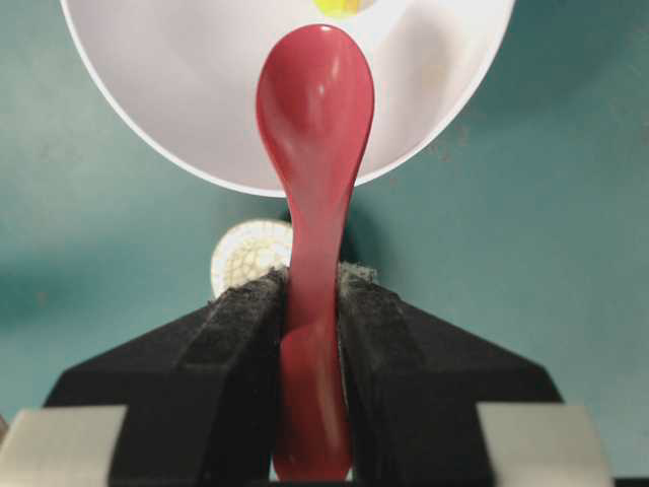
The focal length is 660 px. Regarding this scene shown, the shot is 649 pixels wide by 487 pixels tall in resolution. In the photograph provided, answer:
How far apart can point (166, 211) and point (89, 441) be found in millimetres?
264

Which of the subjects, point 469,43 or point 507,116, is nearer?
point 469,43

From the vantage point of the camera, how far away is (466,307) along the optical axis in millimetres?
304

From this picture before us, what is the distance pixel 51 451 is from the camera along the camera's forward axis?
0.07 metres

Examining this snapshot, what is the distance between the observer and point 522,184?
27.1cm

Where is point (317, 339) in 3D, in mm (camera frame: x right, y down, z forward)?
(-1, 19, 149)

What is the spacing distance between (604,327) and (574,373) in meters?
0.03

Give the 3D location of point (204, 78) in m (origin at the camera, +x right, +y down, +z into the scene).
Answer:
(-0.043, -0.065, 0.244)

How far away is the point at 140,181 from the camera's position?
12.75 inches

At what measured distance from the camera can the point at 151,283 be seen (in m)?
0.35

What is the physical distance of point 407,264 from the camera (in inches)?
11.93

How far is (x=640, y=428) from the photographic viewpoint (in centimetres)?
30.7

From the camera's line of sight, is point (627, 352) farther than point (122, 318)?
No

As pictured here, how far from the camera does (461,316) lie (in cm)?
30.7

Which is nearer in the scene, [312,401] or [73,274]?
[312,401]

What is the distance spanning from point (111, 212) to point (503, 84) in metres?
0.20

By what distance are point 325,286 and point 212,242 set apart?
0.18 metres

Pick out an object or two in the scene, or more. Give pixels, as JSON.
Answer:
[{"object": "block", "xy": [340, 7]}]
